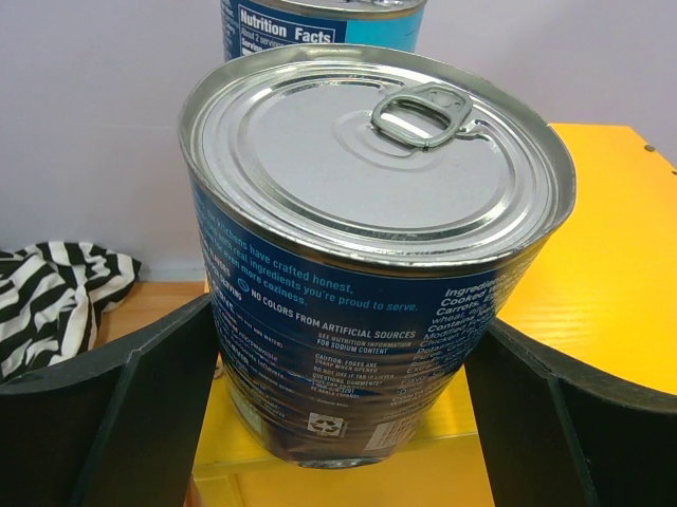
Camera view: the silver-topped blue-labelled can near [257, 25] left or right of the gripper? left
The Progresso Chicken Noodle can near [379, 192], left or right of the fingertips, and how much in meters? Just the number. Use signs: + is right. +0.007
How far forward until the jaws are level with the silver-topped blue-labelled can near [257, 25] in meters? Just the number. 0.075
